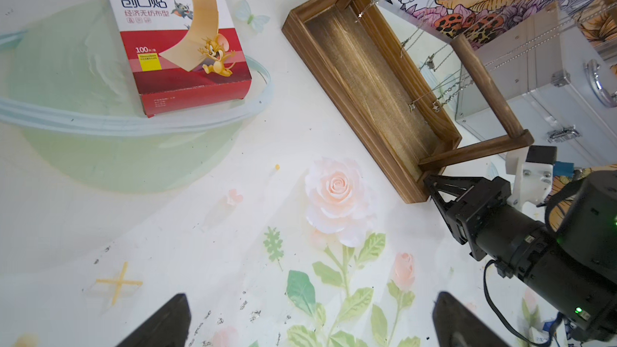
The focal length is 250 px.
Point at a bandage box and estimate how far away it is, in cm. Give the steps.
Position in the image: (173, 18)
Opposite edges: (122, 40), (227, 7)
Size in the image = √((227 − 122)² + (40 − 7)²) = 110 px
Physical size ≈ 10.4 cm
Depth = focal length × physical size ÷ size in the image = 250 × 10.4 ÷ 110 = 23.6 cm
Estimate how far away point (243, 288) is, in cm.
26.1
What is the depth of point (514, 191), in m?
0.292
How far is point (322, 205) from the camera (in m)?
0.321
